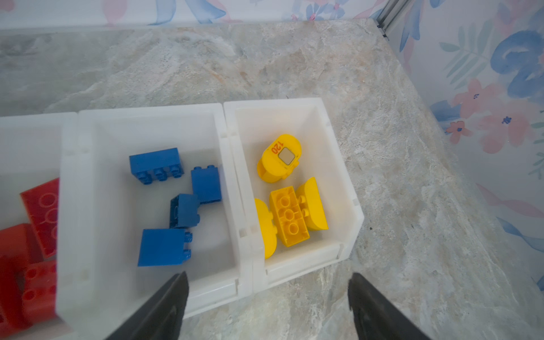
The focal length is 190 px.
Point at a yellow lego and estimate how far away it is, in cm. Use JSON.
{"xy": [278, 162], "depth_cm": 24.6}
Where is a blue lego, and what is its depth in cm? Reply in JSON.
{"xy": [159, 164], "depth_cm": 20.9}
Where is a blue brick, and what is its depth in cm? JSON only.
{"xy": [163, 242], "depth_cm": 18.8}
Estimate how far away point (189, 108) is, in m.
0.189
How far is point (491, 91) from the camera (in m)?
0.375
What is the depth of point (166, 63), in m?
0.288
